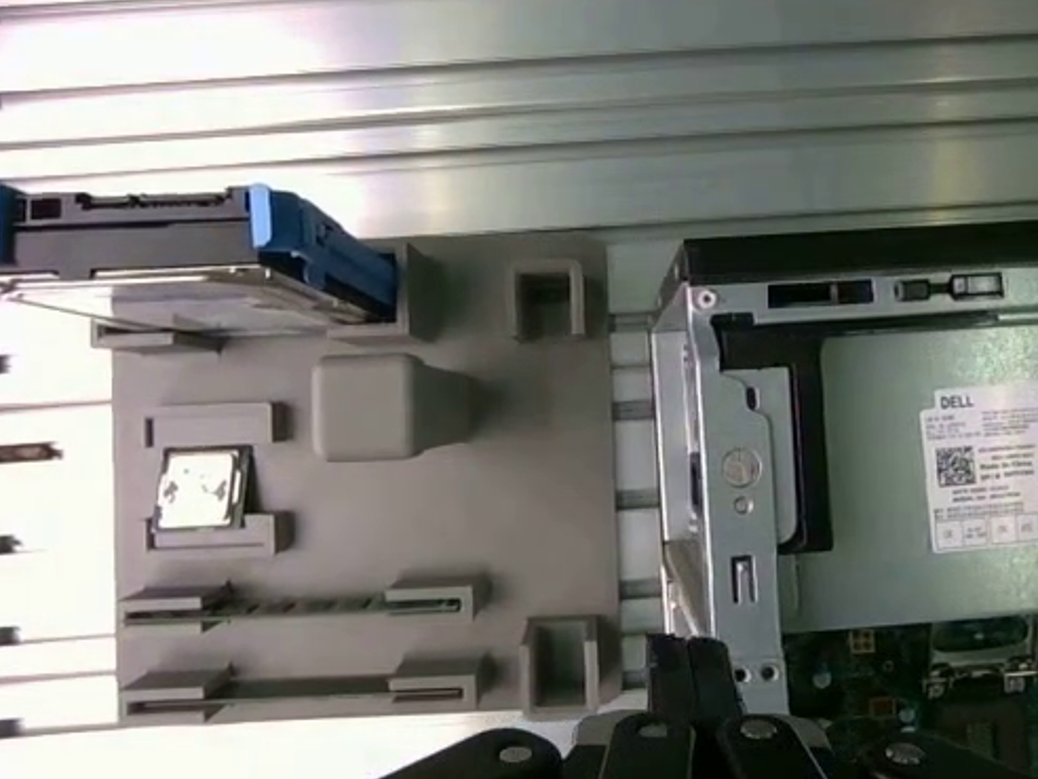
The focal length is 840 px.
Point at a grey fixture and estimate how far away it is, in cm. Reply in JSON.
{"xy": [382, 537], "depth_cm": 36.1}
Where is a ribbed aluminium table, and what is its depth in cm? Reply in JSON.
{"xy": [633, 9], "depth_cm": 38.5}
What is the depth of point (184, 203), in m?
0.220
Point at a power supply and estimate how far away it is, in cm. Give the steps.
Position in the image: (1034, 473)
Endpoints: (1006, 320), (1030, 610)
Size in the image = sqrt((1030 - 1006)**2 + (610 - 320)**2) = 291 px
Real size ~ 7.6 cm
Depth = focal length * real size / size in the image = 840 * 7.6 / 291 = 21.9 cm
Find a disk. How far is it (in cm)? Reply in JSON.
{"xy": [171, 250], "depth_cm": 21.9}
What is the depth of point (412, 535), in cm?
36.2
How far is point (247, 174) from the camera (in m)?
0.376
